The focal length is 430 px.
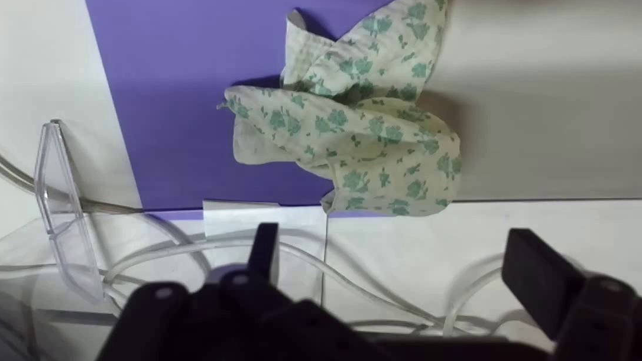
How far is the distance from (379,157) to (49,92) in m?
0.307

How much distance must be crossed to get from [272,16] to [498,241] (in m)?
0.297

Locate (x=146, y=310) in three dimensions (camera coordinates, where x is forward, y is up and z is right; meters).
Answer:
(0.099, -0.030, -0.041)

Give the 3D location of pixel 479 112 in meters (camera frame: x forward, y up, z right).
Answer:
(0.375, 0.058, 0.136)

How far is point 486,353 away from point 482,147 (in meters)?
0.322

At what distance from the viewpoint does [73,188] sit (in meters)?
0.429

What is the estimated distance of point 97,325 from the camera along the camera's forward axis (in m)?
0.517

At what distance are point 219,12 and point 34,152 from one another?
0.238m

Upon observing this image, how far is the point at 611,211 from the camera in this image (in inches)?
15.92

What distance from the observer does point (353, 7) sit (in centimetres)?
34.7

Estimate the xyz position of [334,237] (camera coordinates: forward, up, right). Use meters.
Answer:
(0.438, -0.058, 0.013)

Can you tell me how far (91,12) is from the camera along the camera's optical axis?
1.192ft

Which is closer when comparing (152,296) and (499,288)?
(152,296)

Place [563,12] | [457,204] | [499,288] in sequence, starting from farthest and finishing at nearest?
[499,288]
[457,204]
[563,12]

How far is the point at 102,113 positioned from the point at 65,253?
0.142 m

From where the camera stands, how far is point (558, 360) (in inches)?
3.11

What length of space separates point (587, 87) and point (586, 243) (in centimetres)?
15.3

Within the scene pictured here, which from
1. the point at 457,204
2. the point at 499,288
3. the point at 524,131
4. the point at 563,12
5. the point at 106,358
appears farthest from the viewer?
the point at 499,288

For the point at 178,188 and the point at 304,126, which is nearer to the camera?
the point at 304,126

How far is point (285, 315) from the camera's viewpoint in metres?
0.093

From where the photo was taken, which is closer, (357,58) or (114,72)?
(357,58)

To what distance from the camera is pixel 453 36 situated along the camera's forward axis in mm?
351

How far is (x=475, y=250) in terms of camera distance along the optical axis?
43.3 centimetres
